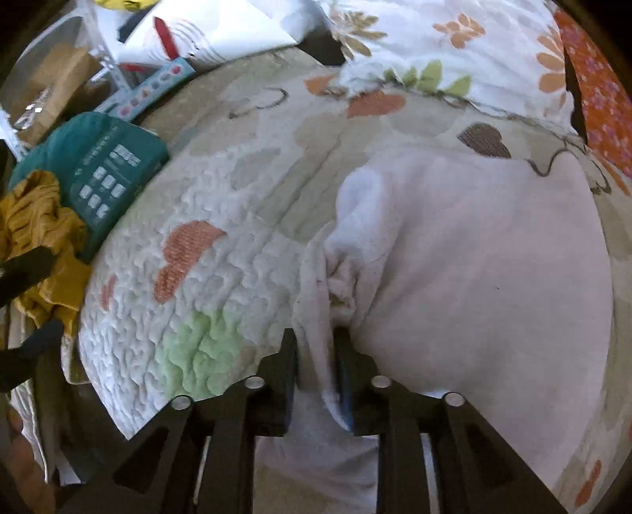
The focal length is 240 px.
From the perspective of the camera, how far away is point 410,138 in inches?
8.91

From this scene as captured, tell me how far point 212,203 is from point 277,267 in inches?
4.72

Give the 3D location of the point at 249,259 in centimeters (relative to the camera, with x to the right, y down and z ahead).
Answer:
(-5.1, -1.1, 19.3)

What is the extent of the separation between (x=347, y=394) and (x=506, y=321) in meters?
0.123

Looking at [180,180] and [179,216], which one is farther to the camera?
[180,180]

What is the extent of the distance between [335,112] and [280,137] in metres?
0.086

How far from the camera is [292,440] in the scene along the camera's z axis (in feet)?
0.385

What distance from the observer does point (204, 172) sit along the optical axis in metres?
0.270

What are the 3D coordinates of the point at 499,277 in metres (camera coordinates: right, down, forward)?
(0.128, 0.003, 0.130)

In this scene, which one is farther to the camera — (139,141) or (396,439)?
(139,141)

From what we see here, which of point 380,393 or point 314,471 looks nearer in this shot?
point 380,393

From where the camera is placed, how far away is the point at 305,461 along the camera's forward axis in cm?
11.2

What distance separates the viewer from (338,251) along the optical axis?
0.135m

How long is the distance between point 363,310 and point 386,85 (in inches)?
14.16

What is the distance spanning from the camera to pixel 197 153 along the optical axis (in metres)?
0.299

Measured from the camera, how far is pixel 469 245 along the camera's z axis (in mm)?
141

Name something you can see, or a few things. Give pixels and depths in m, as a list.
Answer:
- pale pink garment (486, 269): 0.134 m

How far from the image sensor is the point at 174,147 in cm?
33.4
